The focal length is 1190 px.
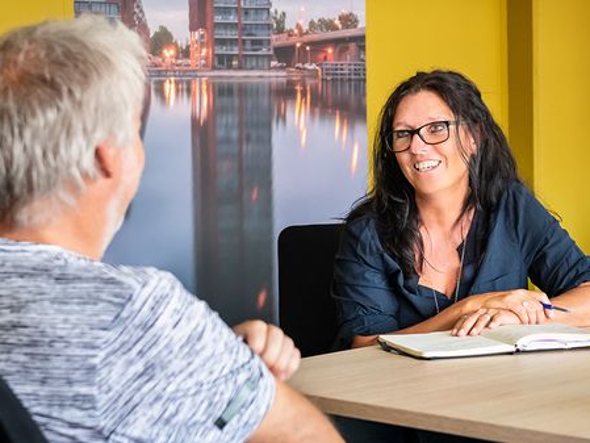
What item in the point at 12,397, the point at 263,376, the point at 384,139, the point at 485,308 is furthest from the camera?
the point at 384,139

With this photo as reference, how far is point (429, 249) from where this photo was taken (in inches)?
111

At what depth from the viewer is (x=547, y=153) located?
5213mm

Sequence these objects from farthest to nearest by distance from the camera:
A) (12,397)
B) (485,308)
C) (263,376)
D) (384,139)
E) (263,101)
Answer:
(263,101), (384,139), (485,308), (263,376), (12,397)

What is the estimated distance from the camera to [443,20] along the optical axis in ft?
16.6

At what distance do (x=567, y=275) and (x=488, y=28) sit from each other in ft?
8.60

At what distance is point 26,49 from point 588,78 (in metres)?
4.29

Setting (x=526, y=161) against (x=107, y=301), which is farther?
(x=526, y=161)

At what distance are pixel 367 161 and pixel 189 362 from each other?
11.4 feet

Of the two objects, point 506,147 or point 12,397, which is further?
point 506,147

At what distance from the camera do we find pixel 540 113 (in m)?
5.16

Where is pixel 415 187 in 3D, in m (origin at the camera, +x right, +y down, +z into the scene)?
(0.29, -0.08, 2.82)

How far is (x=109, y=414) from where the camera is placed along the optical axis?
1.32 m

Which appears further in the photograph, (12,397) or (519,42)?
(519,42)

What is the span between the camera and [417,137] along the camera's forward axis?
9.23ft

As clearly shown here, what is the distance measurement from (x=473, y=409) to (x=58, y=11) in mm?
2556

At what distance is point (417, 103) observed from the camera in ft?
9.40

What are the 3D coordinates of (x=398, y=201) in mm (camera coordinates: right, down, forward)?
(251, -48, 2879)

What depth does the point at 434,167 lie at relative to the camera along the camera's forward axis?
109 inches

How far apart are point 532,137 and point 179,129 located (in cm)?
169

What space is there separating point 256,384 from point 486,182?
1.58 metres

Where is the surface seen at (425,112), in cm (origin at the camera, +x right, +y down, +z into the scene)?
(31, -26, 285)

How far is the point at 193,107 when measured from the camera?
4.34 m
